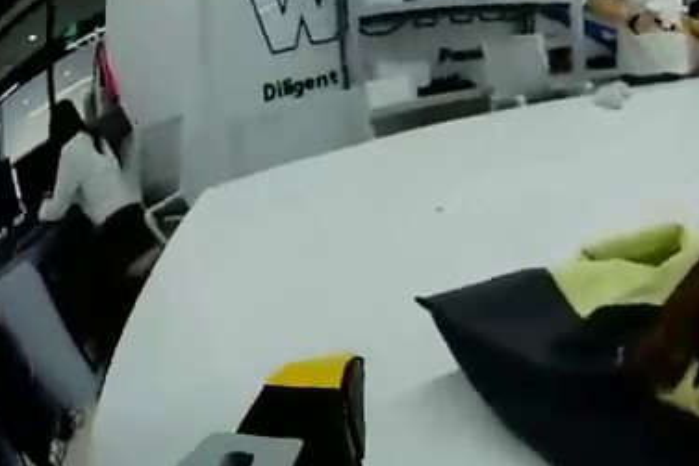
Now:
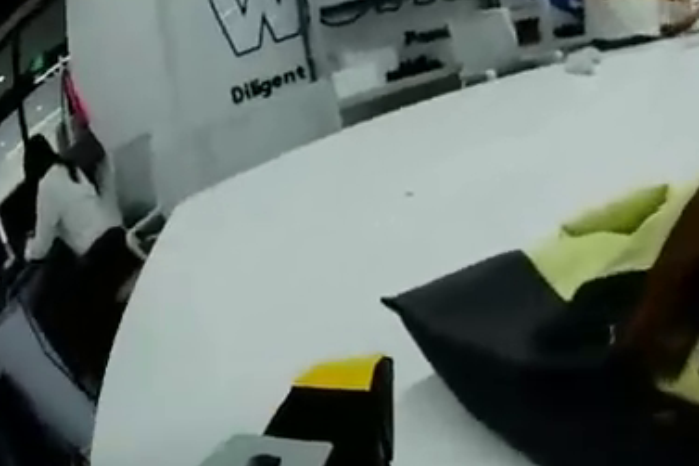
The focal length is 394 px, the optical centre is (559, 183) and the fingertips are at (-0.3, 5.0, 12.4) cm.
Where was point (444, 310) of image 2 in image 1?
[474, 314]
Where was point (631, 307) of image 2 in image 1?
[644, 329]
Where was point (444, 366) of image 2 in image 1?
[469, 364]
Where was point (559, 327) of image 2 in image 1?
[576, 341]
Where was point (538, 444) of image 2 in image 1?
[552, 443]
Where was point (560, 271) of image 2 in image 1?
[579, 291]
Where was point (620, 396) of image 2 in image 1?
[625, 404]
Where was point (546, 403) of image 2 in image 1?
[560, 405]
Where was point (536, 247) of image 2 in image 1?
[558, 267]
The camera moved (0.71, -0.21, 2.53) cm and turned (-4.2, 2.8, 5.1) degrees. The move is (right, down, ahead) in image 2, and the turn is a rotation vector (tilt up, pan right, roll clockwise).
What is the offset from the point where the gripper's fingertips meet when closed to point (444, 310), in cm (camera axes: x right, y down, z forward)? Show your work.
Same point in image 1: (474, 314)
Lens distortion: too large to triangulate
Estimated depth ≈ 19.4 cm
Right of the camera ≈ -6.1 cm
Down from the camera ≈ 6.7 cm
Offset = (right, down, depth) − fingertips = (-6.1, 6.7, 19.4) − (-0.3, 5.0, 12.4) = (-5.8, 1.7, 7.0) cm
Would the fingertips close on that exact spot? no
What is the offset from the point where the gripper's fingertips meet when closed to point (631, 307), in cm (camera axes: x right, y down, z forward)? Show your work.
Same point in image 1: (644, 329)
Lens distortion: too large to triangulate
Estimated depth ≈ 19.3 cm
Right of the camera ≈ 3.7 cm
Down from the camera ≈ 6.3 cm
Offset = (right, down, depth) − fingertips = (3.7, 6.3, 19.3) − (-0.3, 5.0, 12.4) = (4.0, 1.3, 6.9) cm
Would the fingertips close on that exact spot? no
